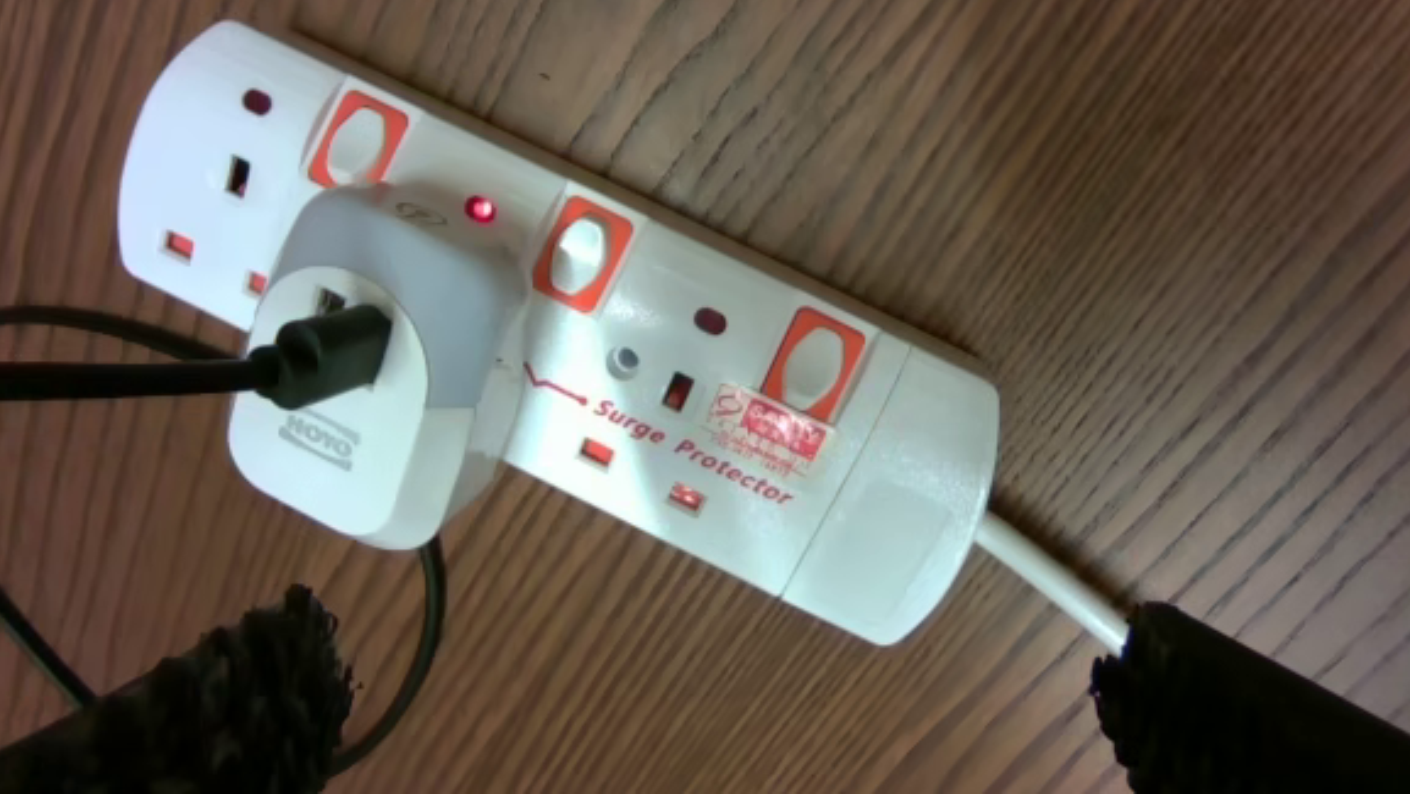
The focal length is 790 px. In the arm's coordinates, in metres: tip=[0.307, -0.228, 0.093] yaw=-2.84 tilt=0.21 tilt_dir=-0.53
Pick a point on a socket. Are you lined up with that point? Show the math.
Socket: pixel (702, 379)
Where the gripper would land: (793, 418)
Gap right in the picture ~ -0.019 m
Gap up in the picture ~ 0.008 m
Picture right, in the arm's axes = (cos(yaw), sin(yaw)) = (cos(-2.84), sin(-2.84)) = (-0.955, -0.297)
Picture up, in the arm's axes = (-sin(yaw), cos(yaw)) = (0.297, -0.955)
Move = gap right * picture right + gap up * picture up = -0.019 * (-0.955, -0.297) + 0.008 * (0.297, -0.955) = (0.021, -0.002) m
Goal = tip + move = (0.307, -0.228) + (0.021, -0.002) = (0.328, -0.230) m
Length of the move = sqrt(0.021**2 + (-0.002)**2) = 0.021 m
Lined up (within 0.02 m)? 0.021 >= 0.02, so no
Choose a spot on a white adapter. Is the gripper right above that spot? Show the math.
White adapter: pixel (370, 392)
Where the gripper would land: (793, 418)
Gap right in the picture ~ -0.076 m
Gap up in the picture ~ 0.013 m
Picture right, in the arm's axes = (cos(yaw), sin(yaw)) = (cos(-2.84), sin(-2.84)) = (-0.955, -0.297)
Picture up, in the arm's axes = (-sin(yaw), cos(yaw)) = (0.297, -0.955)
Move = gap right * picture right + gap up * picture up = -0.076 * (-0.955, -0.297) + 0.013 * (0.297, -0.955) = (0.076, 0.010) m
Goal = tip + move = (0.307, -0.228) + (0.076, 0.010) = (0.383, -0.218) m
Length of the move = sqrt(0.076**2 + 0.010**2) = 0.077 m
Lined up (within 0.02 m)? 0.077 >= 0.02, so no
